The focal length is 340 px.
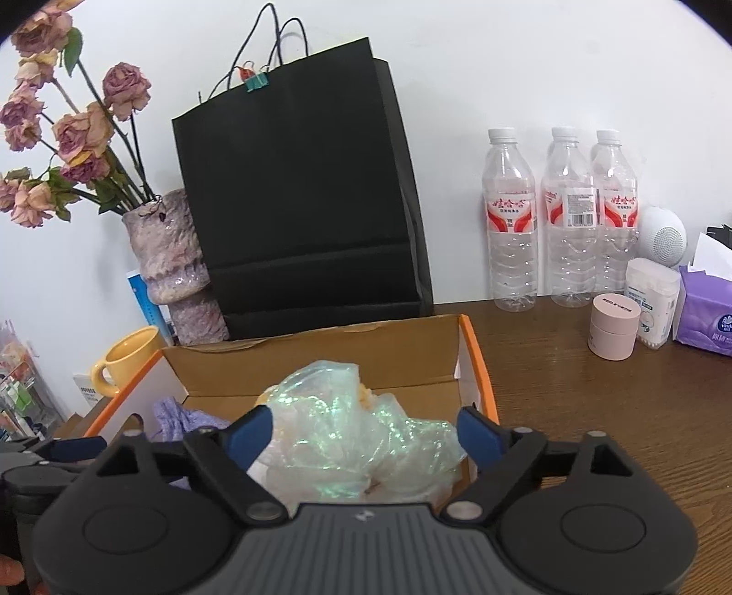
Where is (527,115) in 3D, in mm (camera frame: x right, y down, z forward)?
(197, -263, 319)

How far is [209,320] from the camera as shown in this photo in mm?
470

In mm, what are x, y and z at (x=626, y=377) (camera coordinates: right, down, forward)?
(252, 45, 257)

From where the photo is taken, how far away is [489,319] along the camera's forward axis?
1.334ft

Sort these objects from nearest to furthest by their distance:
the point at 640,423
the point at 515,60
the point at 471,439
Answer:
the point at 471,439, the point at 640,423, the point at 515,60

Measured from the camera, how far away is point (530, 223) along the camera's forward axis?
1.123 ft

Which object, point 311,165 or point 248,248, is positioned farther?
point 248,248

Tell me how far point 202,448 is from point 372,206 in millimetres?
267

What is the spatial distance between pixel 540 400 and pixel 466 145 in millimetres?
305

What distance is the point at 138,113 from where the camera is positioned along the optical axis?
400 mm

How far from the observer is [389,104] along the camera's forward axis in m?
0.26

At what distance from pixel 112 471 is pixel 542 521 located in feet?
0.32

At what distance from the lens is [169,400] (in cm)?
28.6

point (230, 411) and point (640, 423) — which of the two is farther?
point (230, 411)

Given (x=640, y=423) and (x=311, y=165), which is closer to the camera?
(x=640, y=423)

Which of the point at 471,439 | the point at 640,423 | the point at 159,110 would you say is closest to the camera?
the point at 471,439

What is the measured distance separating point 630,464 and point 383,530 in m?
0.07

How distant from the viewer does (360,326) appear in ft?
0.97

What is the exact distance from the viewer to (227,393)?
0.36 m

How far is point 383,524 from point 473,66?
1.478 ft

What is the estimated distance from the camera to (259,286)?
37.8 cm

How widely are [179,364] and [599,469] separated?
39.1cm

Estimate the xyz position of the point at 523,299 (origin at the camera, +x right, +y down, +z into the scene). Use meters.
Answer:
(0.199, -0.039, 0.396)
